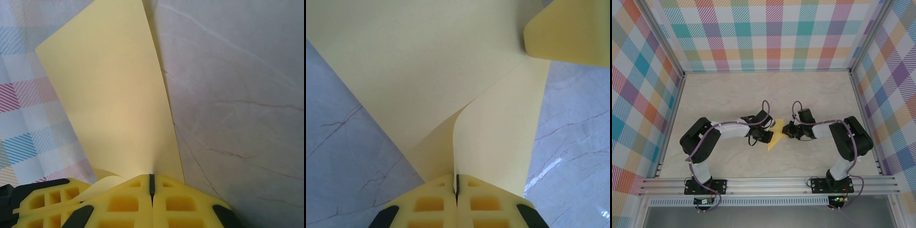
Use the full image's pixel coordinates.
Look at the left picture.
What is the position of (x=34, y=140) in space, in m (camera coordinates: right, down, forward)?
(-0.328, 0.072, 0.526)

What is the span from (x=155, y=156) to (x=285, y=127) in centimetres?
5.6

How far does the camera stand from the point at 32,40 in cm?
20.6

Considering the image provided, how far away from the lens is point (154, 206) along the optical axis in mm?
62

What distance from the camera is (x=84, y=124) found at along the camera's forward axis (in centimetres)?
13.2

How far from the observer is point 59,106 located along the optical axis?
19.9 centimetres

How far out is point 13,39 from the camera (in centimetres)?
30.2

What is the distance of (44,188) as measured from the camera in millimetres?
146

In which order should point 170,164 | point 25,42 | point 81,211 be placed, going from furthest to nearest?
point 25,42, point 170,164, point 81,211

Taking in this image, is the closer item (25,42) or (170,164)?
(170,164)

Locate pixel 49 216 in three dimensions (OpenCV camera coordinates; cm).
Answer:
(-6.8, 6.8, 12.4)

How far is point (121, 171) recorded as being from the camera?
120 millimetres

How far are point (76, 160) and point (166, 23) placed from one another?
0.634ft

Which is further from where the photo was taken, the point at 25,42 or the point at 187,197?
the point at 25,42

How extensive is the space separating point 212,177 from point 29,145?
2.342 feet

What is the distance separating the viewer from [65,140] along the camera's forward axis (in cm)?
22.5
